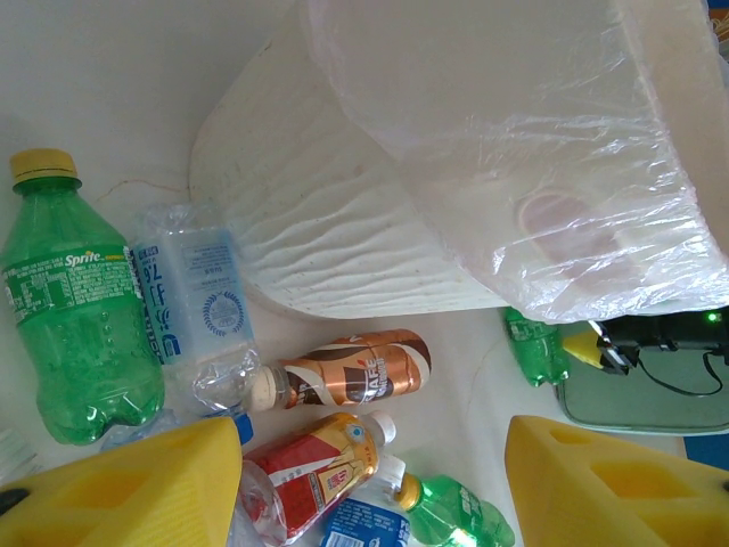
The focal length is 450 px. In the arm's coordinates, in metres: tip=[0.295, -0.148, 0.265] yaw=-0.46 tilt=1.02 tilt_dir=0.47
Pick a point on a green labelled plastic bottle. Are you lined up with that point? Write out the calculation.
Green labelled plastic bottle: pixel (72, 290)
Going straight down, the gripper lands at: (105, 426)
Error right in the picture ≈ -0.027 m
Error up in the picture ≈ 0.067 m
Picture right, in the arm's axes = (cos(yaw), sin(yaw)) = (cos(-0.46), sin(-0.46)) = (0.896, -0.444)
Picture up, in the arm's axes = (-sin(yaw), cos(yaw)) = (0.444, 0.896)
Move = error right × picture right + error up × picture up = -0.027 × (0.896, -0.444) + 0.067 × (0.444, 0.896) = (0.006, 0.072) m
Goal = tip + move = (0.295, -0.148) + (0.006, 0.072) = (0.301, -0.076) m
Distance to move = √(0.006² + 0.072²) = 0.072 m
Lined up (within 0.02 m)? 0.072 ≥ 0.02, so no
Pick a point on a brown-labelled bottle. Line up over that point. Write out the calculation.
Brown-labelled bottle: pixel (360, 369)
Going straight down, the gripper lands at: (105, 426)
Error right in the picture ≈ 0.176 m
Error up in the picture ≈ 0.039 m
Picture right, in the arm's axes = (cos(yaw), sin(yaw)) = (cos(-0.46), sin(-0.46)) = (0.896, -0.444)
Picture up, in the arm's axes = (-sin(yaw), cos(yaw)) = (0.444, 0.896)
Move = error right × picture right + error up × picture up = 0.176 × (0.896, -0.444) + 0.039 × (0.444, 0.896) = (0.175, -0.043) m
Goal = tip + move = (0.295, -0.148) + (0.175, -0.043) = (0.470, -0.191) m
Distance to move = √(0.175² + (-0.043)²) = 0.180 m
Lined up before moving (within 0.02 m)? 0.180 ≥ 0.02, so no
